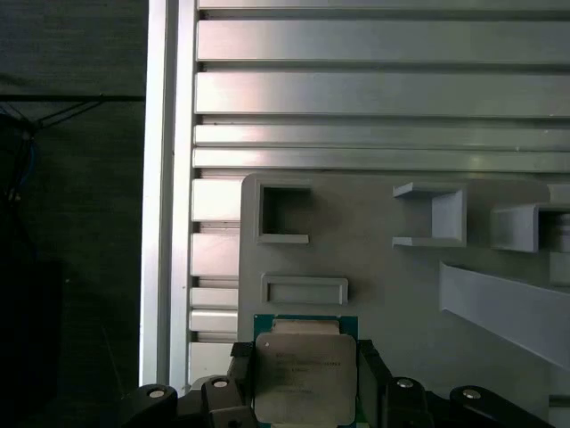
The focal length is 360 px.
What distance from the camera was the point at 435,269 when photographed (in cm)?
24.7

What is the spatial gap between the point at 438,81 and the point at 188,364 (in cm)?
27.8

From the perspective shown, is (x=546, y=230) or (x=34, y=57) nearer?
(x=546, y=230)

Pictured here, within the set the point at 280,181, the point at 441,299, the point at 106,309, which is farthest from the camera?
the point at 106,309

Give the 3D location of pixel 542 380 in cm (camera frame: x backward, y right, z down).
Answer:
(-24.3, 18.1, 11.3)

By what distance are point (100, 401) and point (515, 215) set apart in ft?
4.19

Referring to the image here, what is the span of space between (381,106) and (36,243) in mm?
1240

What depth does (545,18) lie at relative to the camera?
257 millimetres

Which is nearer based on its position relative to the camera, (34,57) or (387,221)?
(387,221)

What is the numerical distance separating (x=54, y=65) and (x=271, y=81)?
1.24 metres

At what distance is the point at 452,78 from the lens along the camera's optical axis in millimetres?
257

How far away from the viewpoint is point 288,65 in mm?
264

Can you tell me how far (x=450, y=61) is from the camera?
0.26 meters

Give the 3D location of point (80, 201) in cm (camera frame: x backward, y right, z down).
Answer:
(-113.3, -65.5, -5.1)

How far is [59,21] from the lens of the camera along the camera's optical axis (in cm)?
116.6

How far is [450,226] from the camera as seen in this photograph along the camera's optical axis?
0.723 feet

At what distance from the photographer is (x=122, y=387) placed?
43.27 inches

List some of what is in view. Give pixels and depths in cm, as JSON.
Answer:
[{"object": "cpu", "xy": [305, 379], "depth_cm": 14.8}, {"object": "shallow rectangular pocket", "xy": [305, 291], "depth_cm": 24.1}, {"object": "grey holder plate", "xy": [384, 285], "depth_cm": 24.7}]
